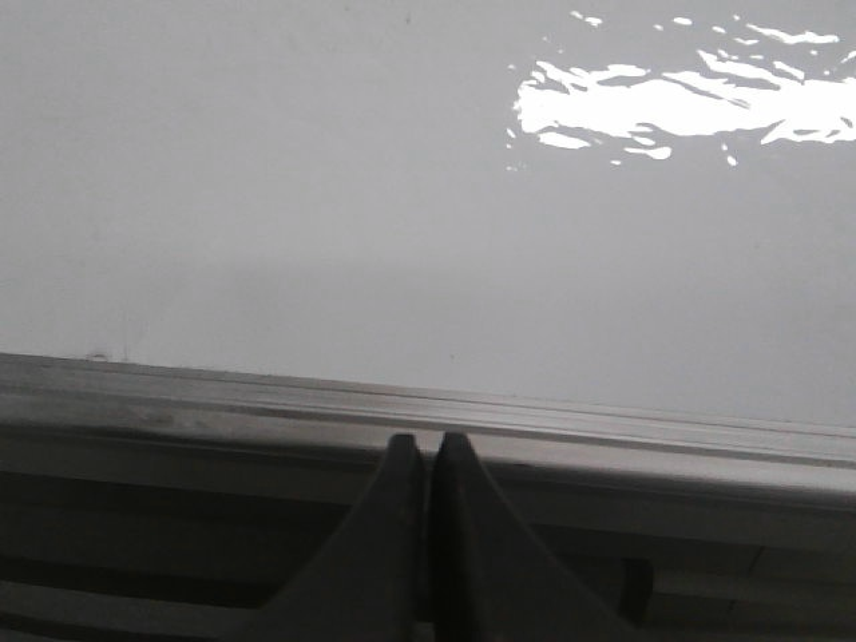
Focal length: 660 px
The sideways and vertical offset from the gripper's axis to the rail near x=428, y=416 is 0.1 centimeters to the right and 2.5 centimeters down.
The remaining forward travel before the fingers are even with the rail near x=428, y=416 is 6.3 centimeters.
